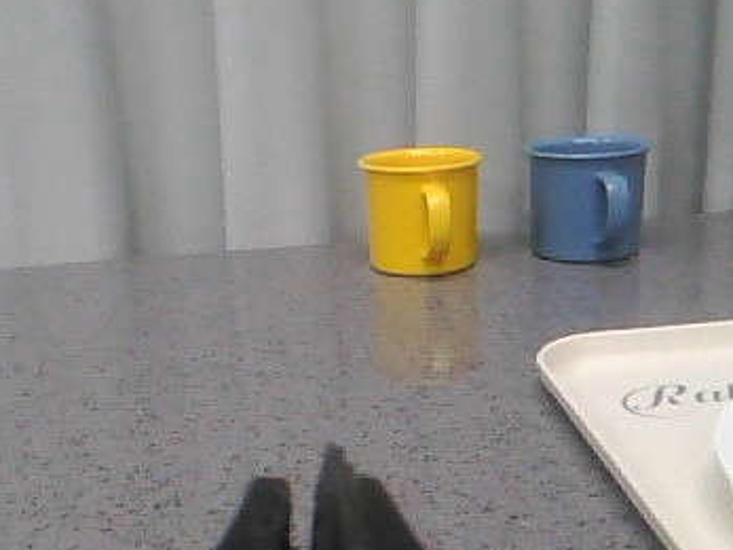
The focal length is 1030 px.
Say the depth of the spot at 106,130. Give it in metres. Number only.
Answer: 0.699
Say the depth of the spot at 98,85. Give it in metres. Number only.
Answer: 0.689
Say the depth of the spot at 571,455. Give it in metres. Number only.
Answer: 0.384
